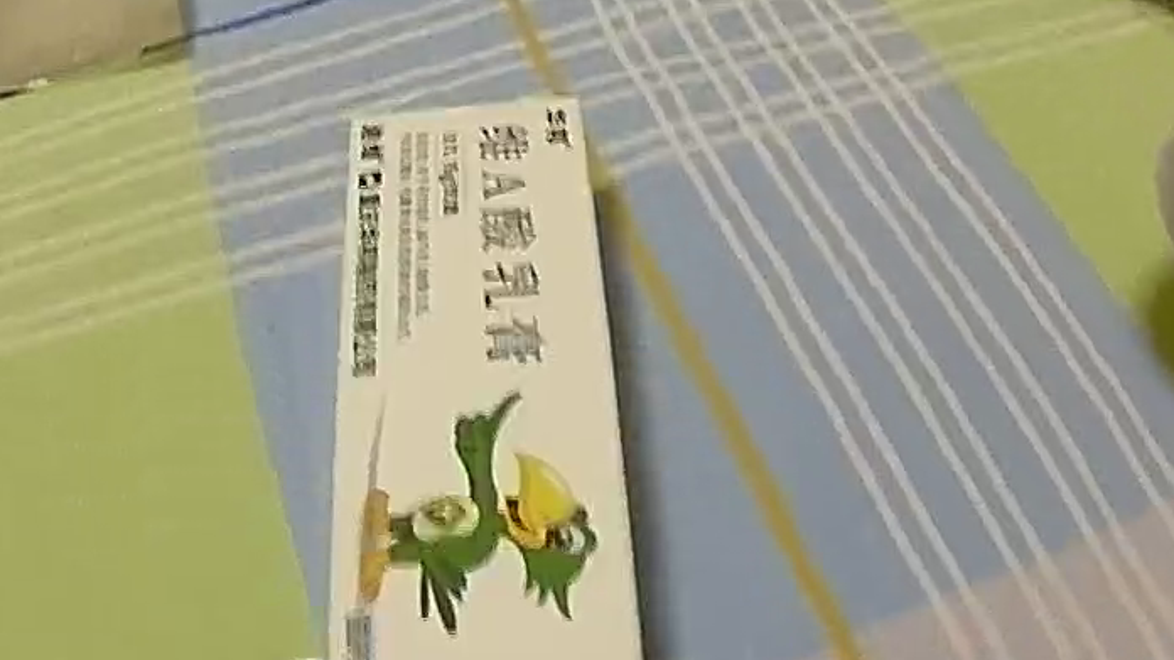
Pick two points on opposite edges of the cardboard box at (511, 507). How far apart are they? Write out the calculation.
True size ≈ 3.7 cm
Edges: (332, 521), (625, 499)
Size in the image = sqrt((625 - 332)^2 + (521 - 499)^2) = 294 px
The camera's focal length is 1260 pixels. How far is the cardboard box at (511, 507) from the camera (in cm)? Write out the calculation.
Distance = focal length * true size / size in the image = 1260 * 3.7 / 294 = 15.9 cm
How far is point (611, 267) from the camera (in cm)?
21.8
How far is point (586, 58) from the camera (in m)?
0.248
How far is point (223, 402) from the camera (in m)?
0.208
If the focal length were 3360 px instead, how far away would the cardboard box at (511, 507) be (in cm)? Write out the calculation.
Distance = focal length * true size / size in the image = 3360 * 3.7 / 294 = 42.3 cm
